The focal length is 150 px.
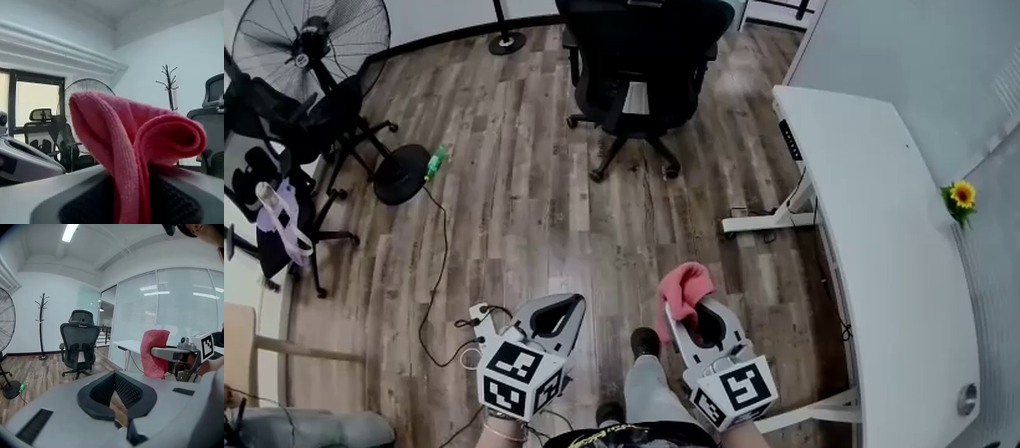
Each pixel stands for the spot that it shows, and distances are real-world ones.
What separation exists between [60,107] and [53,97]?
0.219m

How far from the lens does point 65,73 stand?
8.862ft

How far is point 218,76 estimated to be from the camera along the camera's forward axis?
0.726 m

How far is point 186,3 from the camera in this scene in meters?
2.114

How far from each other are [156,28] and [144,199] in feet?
10.176

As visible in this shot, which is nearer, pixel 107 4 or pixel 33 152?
pixel 33 152

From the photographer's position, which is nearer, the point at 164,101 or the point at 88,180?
the point at 88,180

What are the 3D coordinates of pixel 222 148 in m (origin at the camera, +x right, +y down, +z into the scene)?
(0.645, 0.236, 0.758)

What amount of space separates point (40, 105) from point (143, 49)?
2.162m

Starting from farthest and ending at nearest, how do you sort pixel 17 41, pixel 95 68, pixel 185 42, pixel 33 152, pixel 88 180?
pixel 95 68 > pixel 185 42 > pixel 17 41 > pixel 33 152 > pixel 88 180

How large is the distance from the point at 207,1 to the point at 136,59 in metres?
1.744

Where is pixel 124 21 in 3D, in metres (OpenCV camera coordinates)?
(0.238, -2.125, 3.178)

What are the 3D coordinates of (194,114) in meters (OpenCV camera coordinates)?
(0.486, 0.028, 0.819)

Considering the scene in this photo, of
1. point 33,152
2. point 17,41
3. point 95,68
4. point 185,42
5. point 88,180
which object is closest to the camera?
point 88,180

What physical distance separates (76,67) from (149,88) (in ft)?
4.636

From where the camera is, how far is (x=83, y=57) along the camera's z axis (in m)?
2.483

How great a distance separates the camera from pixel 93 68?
3.006 metres

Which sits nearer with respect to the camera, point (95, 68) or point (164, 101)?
point (164, 101)

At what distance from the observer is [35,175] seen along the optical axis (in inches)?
6.65

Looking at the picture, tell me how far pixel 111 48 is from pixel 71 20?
1.091 metres

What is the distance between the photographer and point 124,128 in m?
0.093

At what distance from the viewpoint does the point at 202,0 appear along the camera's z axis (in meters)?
1.903

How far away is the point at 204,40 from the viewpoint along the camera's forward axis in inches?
76.34
